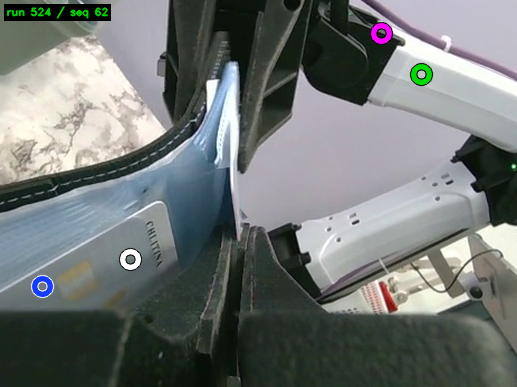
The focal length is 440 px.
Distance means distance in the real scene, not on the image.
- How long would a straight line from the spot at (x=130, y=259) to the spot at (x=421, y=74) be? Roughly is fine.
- 296 millimeters
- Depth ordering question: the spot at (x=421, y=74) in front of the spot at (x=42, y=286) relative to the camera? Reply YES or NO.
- NO
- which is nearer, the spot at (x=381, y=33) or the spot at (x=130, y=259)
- Looks like the spot at (x=130, y=259).
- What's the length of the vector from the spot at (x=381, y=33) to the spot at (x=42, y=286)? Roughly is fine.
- Somewhere around 285 millimeters.
